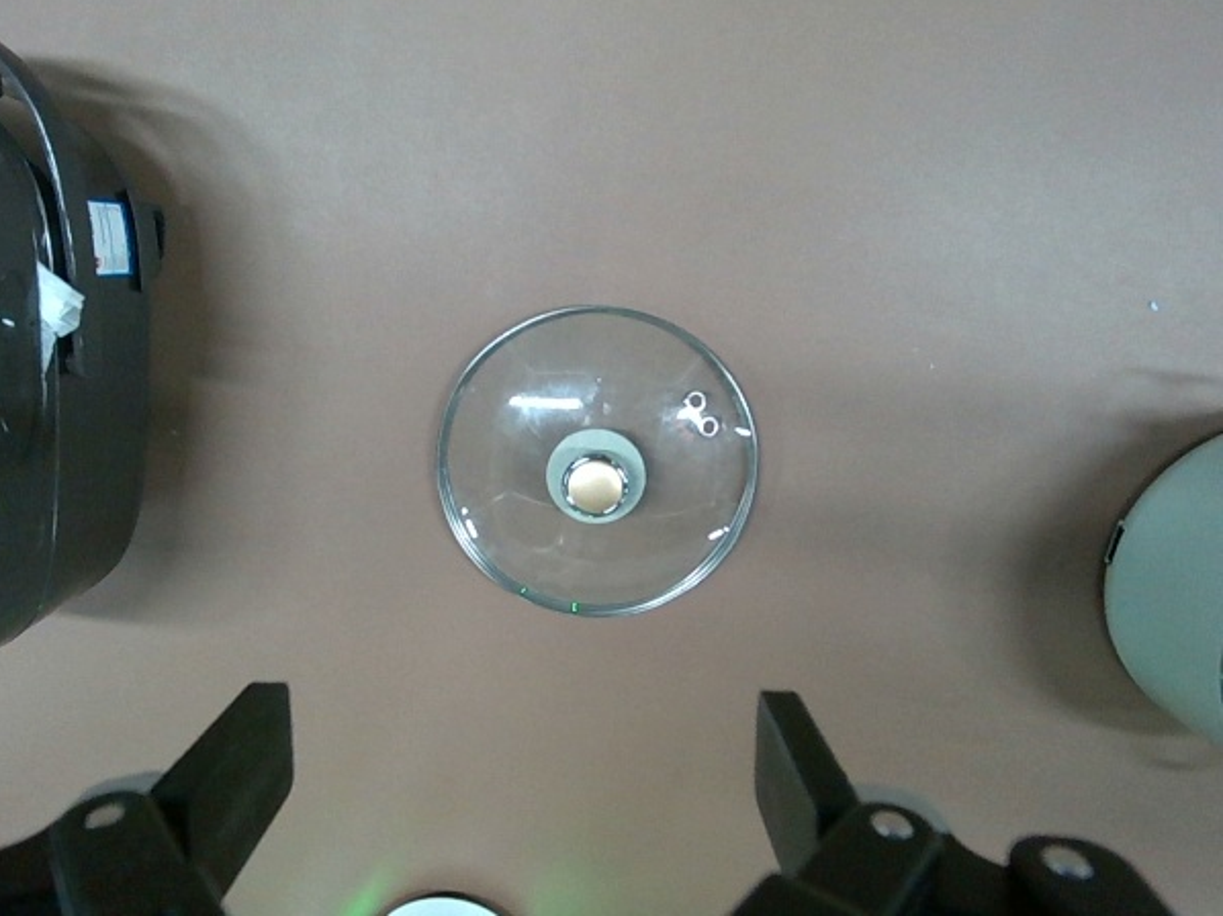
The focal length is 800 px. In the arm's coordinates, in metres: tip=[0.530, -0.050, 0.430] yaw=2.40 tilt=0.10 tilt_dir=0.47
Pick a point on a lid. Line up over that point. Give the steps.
Lid: at (598, 450)
Where the gripper would land: (581, 411)
Offset right in the image ≈ 0.012 m
Offset up in the image ≈ -0.023 m
Image right, in the arm's axes = (cos(yaw), sin(yaw)) = (cos(2.40), sin(2.40)) = (-0.737, 0.675)
Image up, in the arm's axes = (-sin(yaw), cos(yaw)) = (-0.675, -0.737)
Move = offset right · image right + offset up · image up = 0.012 · (-0.737, 0.675) + (-0.023) · (-0.675, -0.737) = (0.007, 0.025) m
Goal = tip + move = (0.530, -0.050) + (0.007, 0.025) = (0.537, -0.025) m
Distance to move = √(0.007² + 0.025²) = 0.026 m
Lined up before moving (within 0.02 m)? 0.026 ≥ 0.02, so no
